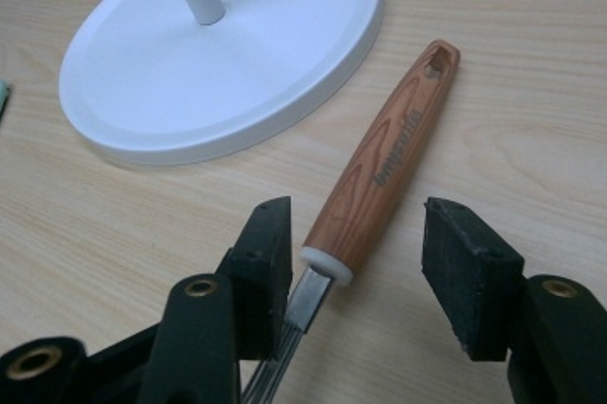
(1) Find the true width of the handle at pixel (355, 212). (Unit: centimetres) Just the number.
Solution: 2.2
